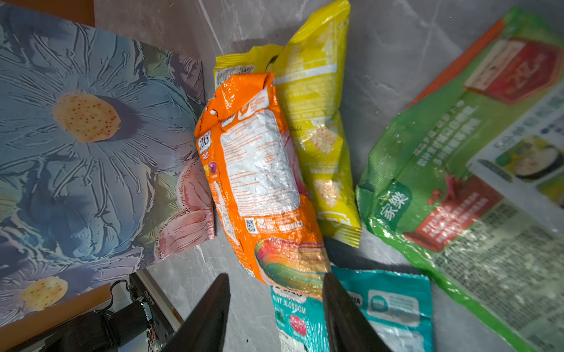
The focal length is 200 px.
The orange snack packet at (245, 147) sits 3 in from the gripper's fingertips.
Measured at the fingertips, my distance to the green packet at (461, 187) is 4 in.
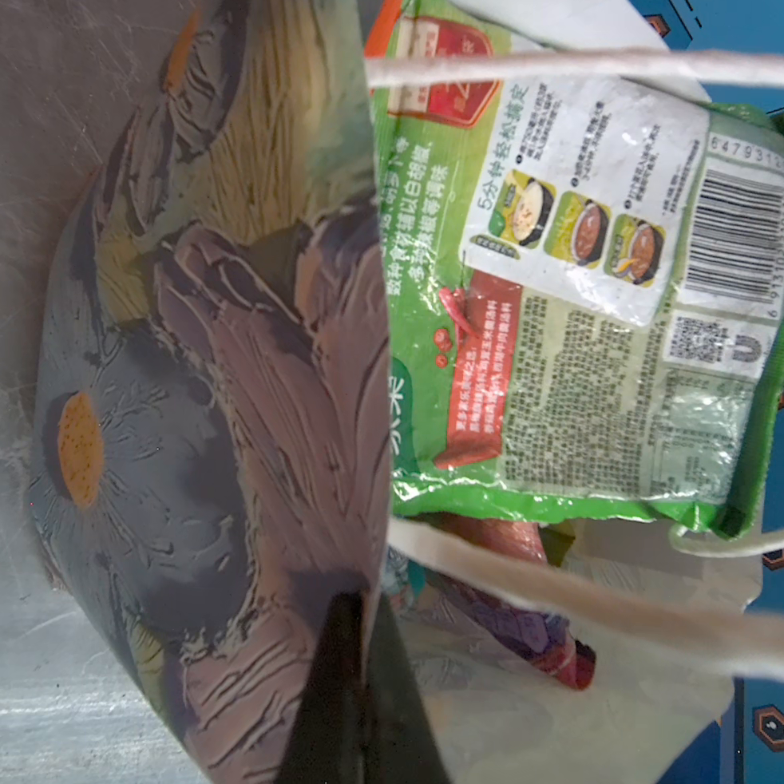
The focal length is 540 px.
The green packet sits 5 in from the gripper's fingertips.
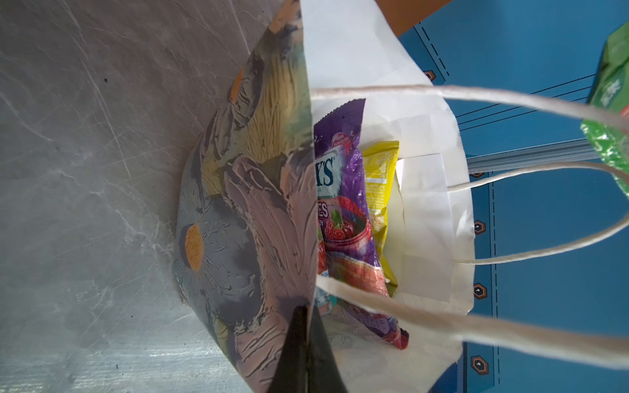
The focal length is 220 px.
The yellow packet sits 7 in from the gripper's fingertips.
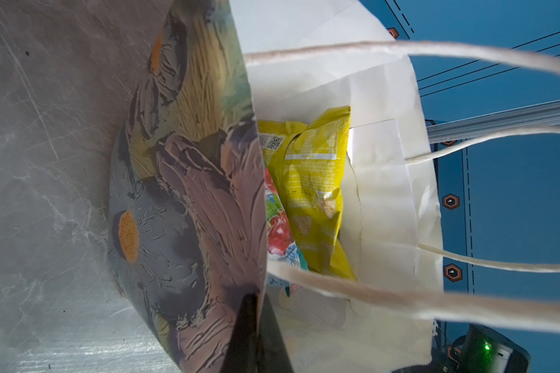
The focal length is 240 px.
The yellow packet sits 5 in from the gripper's fingertips.
